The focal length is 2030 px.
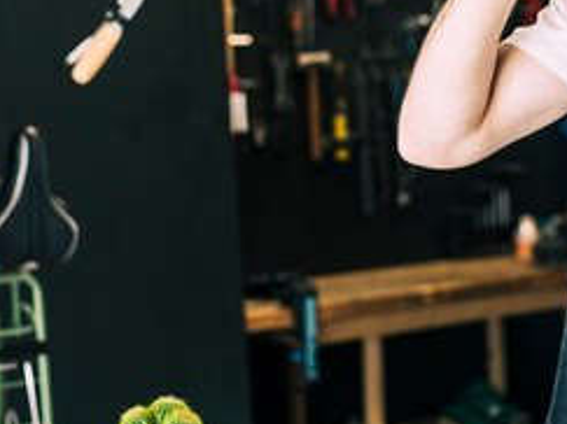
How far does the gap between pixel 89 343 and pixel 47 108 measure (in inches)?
24.5

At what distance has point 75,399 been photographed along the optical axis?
17.3ft

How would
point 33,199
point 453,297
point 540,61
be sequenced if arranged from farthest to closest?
point 453,297 → point 33,199 → point 540,61

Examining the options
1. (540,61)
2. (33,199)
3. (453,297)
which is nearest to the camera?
(540,61)

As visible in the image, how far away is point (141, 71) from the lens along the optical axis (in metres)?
5.36

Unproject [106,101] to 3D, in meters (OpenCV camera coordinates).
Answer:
(-0.46, -0.29, 5.29)

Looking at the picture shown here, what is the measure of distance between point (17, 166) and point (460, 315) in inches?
115

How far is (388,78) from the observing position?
306 inches

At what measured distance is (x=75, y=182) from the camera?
524 cm

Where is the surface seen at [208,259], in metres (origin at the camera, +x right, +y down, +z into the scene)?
(-0.20, 0.13, 5.53)

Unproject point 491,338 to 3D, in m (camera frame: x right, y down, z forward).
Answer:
(0.82, 0.50, 8.02)

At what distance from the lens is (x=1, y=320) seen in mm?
5074

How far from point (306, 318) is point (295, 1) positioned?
1.46 meters

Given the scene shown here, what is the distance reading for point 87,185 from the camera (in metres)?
5.26

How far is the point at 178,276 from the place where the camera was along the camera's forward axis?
547cm

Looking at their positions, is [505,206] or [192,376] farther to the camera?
[505,206]

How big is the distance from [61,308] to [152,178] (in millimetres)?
436

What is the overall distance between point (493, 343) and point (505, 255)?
41 centimetres

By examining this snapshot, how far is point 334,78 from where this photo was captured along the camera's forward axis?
7620 millimetres

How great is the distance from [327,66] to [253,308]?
1.29 metres

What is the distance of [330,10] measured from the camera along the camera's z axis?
25.0 feet

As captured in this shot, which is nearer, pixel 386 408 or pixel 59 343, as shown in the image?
pixel 59 343

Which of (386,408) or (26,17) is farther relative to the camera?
(386,408)
